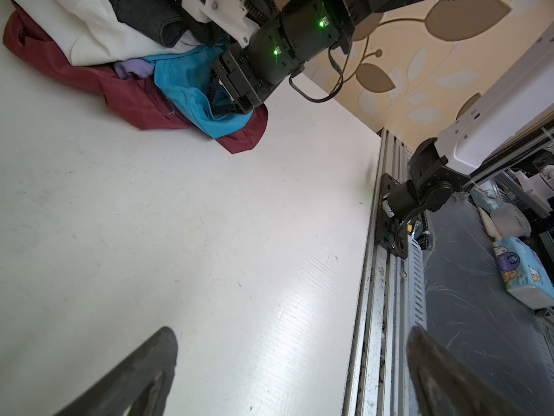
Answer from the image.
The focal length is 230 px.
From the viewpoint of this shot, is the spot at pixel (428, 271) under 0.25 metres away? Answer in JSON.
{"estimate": false}
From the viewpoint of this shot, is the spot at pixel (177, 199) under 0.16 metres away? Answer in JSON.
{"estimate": false}
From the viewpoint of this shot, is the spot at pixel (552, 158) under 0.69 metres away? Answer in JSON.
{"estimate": false}
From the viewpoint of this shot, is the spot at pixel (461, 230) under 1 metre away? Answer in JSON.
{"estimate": true}
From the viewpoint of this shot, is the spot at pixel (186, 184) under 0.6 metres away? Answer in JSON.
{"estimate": true}
